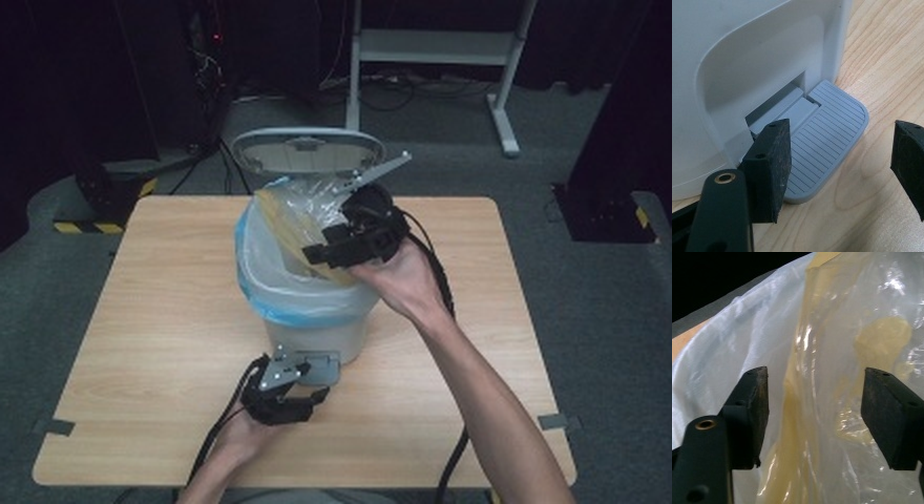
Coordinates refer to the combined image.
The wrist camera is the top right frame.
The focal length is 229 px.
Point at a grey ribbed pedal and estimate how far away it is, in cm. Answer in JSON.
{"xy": [828, 130], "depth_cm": 12.3}
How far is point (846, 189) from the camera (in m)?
0.12
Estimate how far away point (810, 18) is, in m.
0.10
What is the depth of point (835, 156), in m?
0.12
